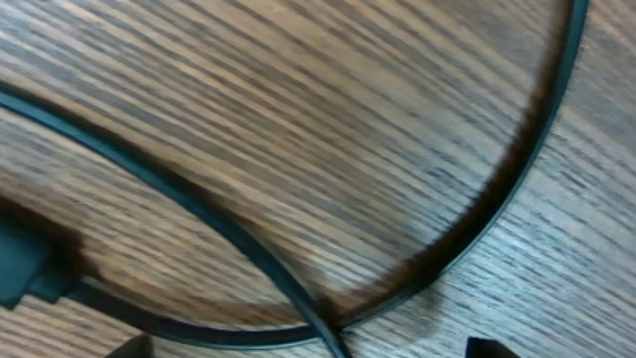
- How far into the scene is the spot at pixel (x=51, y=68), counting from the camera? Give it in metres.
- 0.078 metres
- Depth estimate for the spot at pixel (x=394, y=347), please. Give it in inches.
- 4.3 inches
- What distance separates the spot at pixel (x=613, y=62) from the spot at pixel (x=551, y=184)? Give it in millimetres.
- 25 millimetres
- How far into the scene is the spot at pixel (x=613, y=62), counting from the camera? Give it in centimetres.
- 9.4 centimetres
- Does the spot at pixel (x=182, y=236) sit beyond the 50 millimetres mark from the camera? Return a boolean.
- true
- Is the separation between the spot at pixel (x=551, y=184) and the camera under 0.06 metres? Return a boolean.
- false
